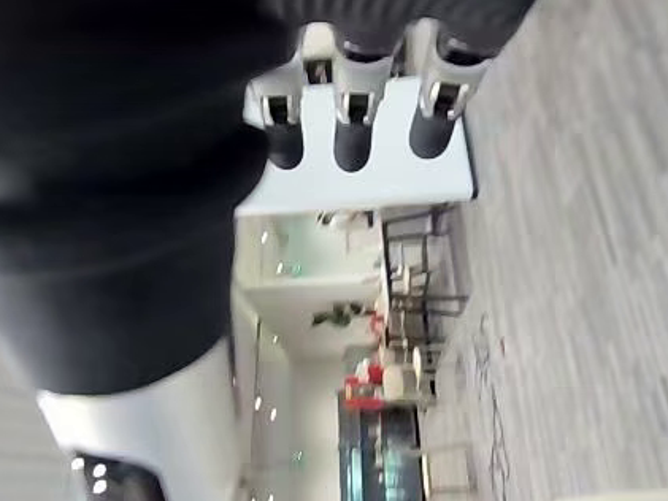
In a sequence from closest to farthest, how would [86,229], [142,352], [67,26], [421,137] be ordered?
[67,26] → [86,229] → [142,352] → [421,137]

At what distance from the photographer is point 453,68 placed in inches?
6.05

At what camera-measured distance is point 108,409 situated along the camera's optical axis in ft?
0.306

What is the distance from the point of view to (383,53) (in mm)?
151

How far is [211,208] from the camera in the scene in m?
0.079

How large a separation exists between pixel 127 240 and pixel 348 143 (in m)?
0.146

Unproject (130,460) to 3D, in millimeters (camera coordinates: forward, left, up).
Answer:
(114, 47, -49)

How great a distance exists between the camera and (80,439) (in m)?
0.100

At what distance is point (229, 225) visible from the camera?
95mm

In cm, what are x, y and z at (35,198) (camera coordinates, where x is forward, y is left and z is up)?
(6.1, 3.8, 0.7)

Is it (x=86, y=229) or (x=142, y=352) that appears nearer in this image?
(x=86, y=229)

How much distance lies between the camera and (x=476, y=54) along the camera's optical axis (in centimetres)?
13.7

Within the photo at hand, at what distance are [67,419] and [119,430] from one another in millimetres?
11

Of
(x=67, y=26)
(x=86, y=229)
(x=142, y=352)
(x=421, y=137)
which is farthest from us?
(x=421, y=137)

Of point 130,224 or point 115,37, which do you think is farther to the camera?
point 130,224

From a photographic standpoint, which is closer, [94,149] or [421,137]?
[94,149]

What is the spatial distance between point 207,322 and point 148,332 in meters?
0.011

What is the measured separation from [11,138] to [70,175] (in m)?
0.010

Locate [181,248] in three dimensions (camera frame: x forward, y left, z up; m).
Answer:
(0.082, 0.026, 0.000)

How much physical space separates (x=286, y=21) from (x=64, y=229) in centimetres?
4.1

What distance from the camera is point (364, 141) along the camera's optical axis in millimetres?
205

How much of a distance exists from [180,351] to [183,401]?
0.73 inches

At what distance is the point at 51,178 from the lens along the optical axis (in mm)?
61
